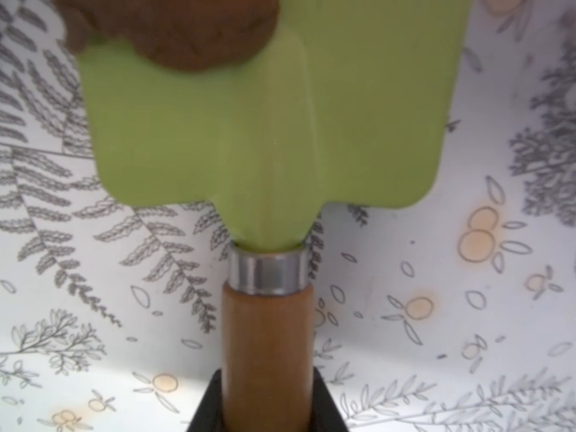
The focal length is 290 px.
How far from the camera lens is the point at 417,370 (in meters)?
0.105

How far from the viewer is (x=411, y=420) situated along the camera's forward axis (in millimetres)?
113

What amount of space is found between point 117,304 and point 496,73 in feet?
0.396

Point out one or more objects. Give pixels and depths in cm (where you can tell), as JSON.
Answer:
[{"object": "wooden handle", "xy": [264, 340], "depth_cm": 6.6}, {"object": "hand trowel", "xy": [271, 115]}]

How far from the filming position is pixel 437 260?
92mm

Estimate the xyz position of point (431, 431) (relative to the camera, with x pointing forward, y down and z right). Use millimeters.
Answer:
(116, 78, 55)

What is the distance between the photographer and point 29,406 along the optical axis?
0.097 metres

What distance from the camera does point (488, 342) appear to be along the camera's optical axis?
104mm

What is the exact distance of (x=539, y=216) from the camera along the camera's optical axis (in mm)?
90

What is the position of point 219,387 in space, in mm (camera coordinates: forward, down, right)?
(81, 45, -20)

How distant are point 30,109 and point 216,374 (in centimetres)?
8.5

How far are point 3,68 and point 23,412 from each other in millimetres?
110

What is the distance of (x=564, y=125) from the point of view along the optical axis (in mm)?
82

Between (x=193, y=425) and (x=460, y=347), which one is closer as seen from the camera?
(x=193, y=425)

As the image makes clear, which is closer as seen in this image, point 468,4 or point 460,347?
point 468,4

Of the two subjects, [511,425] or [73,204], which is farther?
[511,425]

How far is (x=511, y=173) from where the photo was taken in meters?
0.085

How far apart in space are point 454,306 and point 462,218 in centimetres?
2.8
